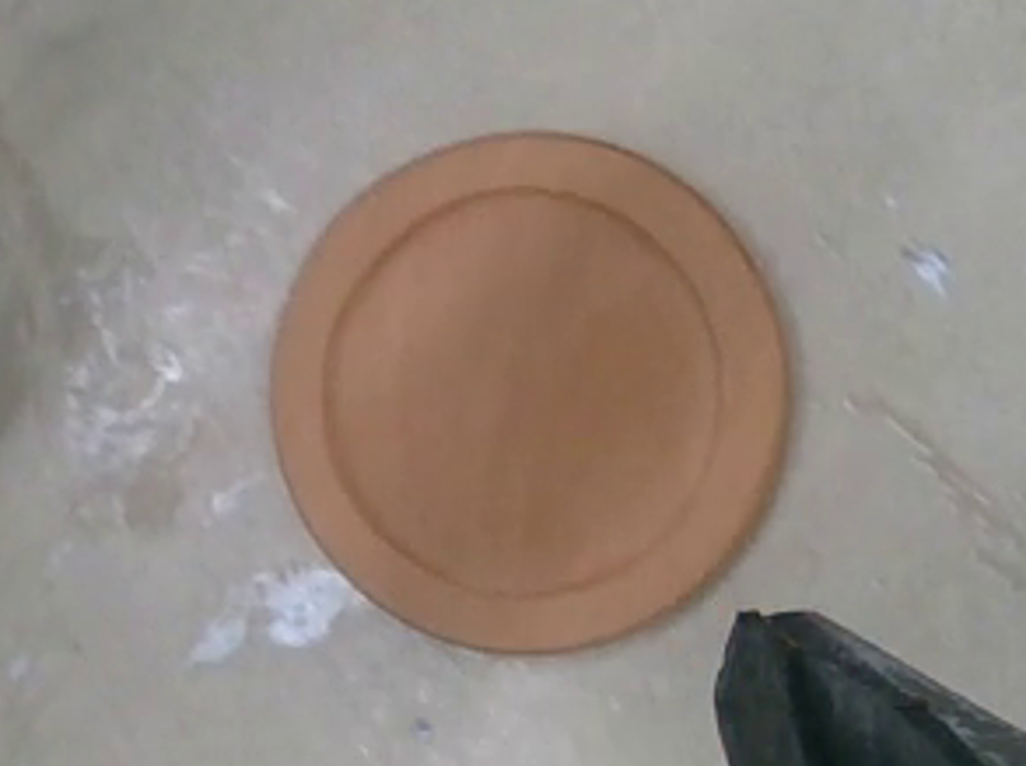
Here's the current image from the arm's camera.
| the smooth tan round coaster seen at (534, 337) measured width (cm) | 9.0 |
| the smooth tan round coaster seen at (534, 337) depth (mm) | 260 |
